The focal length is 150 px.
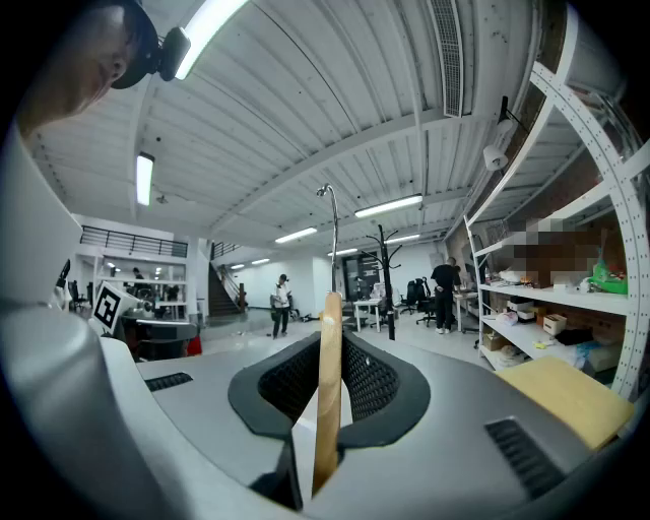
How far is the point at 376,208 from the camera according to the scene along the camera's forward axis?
101.58 inches

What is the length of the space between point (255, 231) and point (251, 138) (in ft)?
9.77

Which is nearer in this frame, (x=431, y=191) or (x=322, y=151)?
(x=322, y=151)

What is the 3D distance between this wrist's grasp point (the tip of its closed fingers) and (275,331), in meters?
4.18

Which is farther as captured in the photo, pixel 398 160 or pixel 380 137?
pixel 398 160

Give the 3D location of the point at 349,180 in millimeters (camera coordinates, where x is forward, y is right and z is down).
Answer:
(2375, 305, -1299)

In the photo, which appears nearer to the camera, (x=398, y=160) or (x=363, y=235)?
(x=398, y=160)

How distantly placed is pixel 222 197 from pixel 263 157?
4.308 feet

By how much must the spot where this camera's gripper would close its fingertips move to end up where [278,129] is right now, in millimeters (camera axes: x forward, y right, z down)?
(1236, -570, -1469)

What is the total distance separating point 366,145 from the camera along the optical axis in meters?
1.45

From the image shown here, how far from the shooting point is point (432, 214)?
12.511ft

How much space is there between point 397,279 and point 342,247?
2537 mm

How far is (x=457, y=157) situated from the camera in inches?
66.43

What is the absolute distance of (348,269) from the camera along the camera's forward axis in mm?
5852

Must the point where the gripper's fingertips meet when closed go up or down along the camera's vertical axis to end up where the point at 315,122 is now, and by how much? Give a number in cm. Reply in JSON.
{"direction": "up", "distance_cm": 150.4}

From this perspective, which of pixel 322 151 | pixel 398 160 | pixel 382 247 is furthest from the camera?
pixel 398 160

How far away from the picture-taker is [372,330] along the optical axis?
358.8 cm

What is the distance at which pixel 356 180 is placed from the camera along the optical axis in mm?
2397

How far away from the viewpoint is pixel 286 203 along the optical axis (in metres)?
2.91

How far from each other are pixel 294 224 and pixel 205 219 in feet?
7.26

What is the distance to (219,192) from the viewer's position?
2241 mm

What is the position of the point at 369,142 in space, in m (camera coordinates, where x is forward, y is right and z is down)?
(1.403, 0.406, -1.252)

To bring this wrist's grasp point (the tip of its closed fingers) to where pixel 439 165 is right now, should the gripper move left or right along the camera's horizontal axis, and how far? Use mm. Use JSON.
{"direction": "right", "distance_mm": 1710}

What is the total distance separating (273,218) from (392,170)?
8.976 feet

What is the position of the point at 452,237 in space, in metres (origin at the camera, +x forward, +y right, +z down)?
(4.245, 3.954, -0.701)

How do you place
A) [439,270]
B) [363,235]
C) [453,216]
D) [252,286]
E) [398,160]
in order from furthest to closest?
[252,286] > [363,235] > [453,216] > [439,270] > [398,160]

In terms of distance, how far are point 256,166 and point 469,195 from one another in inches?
154.94
